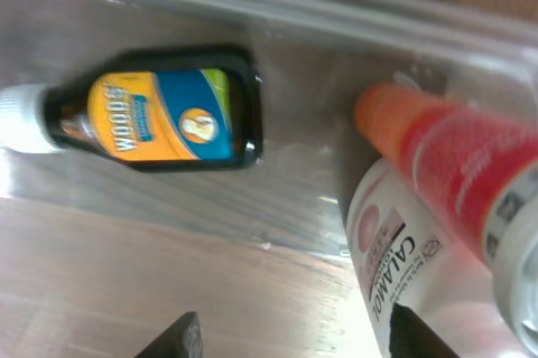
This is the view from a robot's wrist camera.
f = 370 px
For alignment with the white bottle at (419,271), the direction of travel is right.
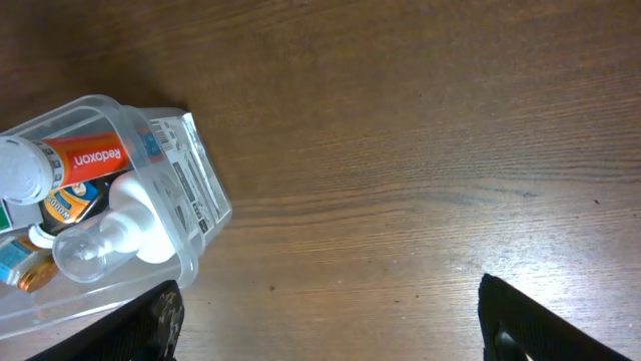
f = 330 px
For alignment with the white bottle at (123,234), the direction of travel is left.
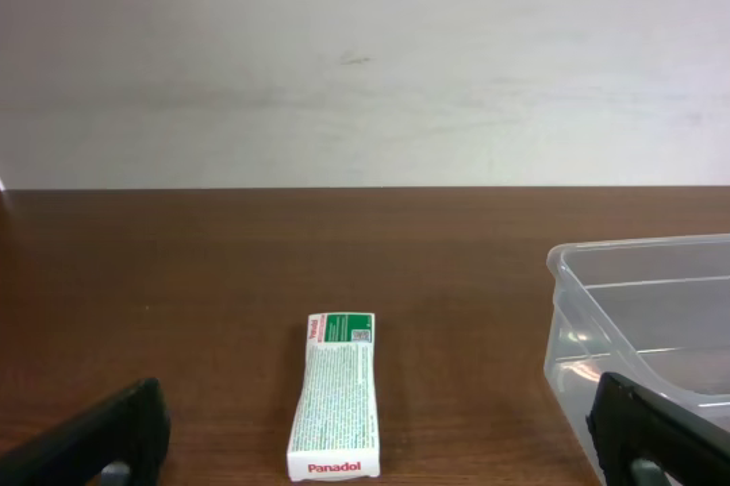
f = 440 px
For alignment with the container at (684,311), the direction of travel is right.
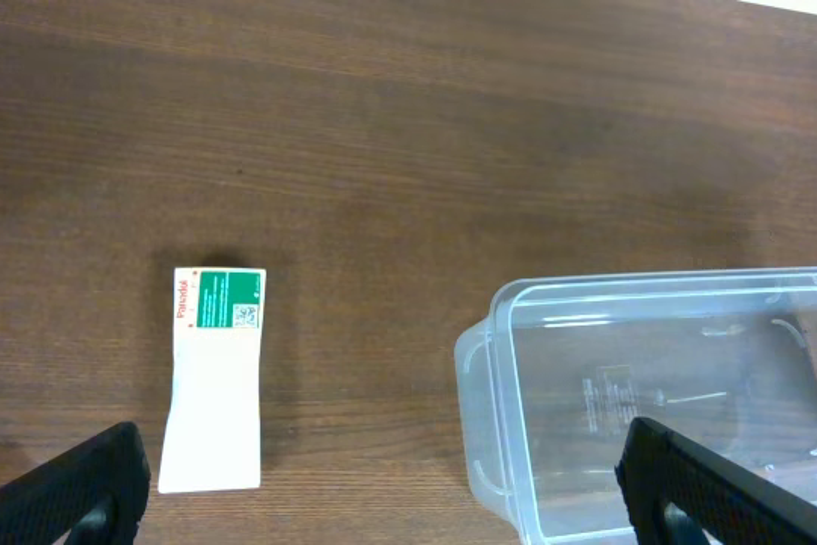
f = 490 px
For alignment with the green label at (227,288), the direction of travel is left.
